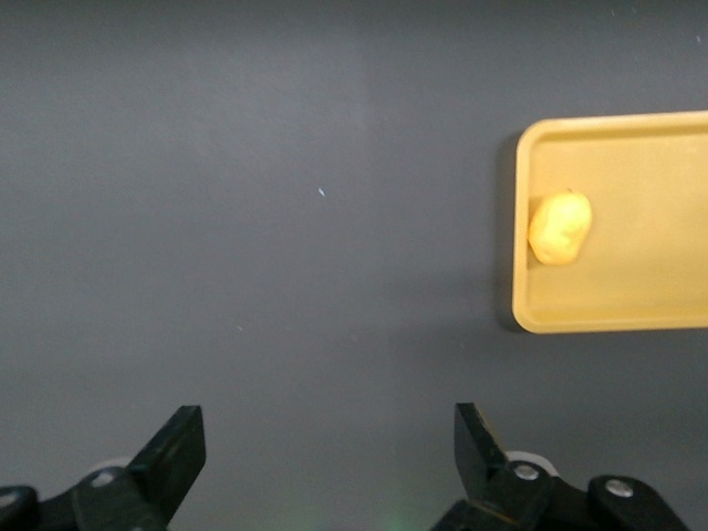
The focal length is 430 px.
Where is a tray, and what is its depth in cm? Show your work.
Position in the image: (637, 277)
Edge pixels: (610, 117), (610, 330)
Size in pixels = 330 - 117 = 213 px
Physical size ≈ 26.1 cm
Depth = focal length × physical size / size in pixels = 430 × 26.1 / 213 = 52.7 cm
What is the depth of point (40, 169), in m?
0.554
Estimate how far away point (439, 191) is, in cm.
54.2
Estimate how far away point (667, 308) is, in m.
0.556
